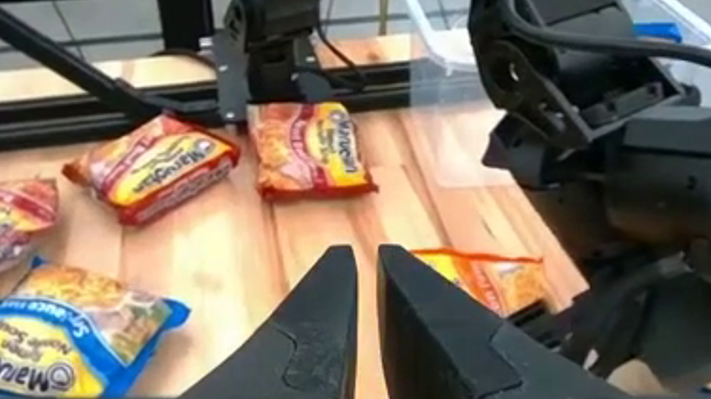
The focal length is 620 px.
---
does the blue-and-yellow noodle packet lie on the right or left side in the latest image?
Left
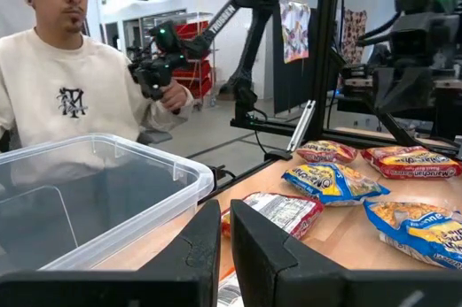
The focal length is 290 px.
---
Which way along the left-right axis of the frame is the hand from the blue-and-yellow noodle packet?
Left
